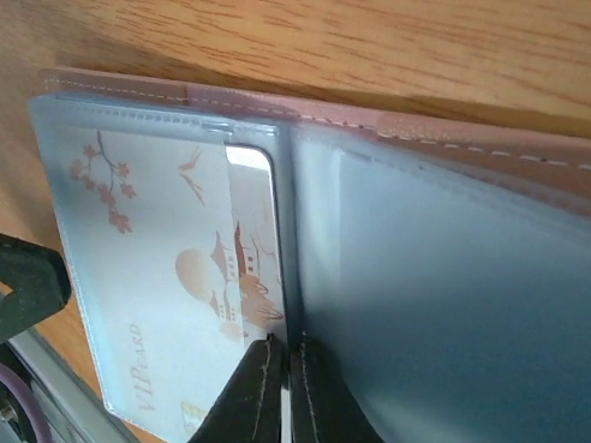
What is the direct line distance between the pale card at (x=174, y=261) and the spot at (x=109, y=361)? A rough figure will do. 2 inches.
How far would I have to move to get from the card holder at (x=481, y=273) to the spot at (x=416, y=367) in a straight line? A rough figure will do. 1 inch.
How far is the pale card at (x=174, y=261) from me, looking through this camera? A rough figure will do. 4 inches.
What's the depth to the spot at (x=17, y=219)? A rough figure will do. 7 inches.
How far away from the viewer does the spot at (x=155, y=99) sit? A rough figure will do. 4 inches.
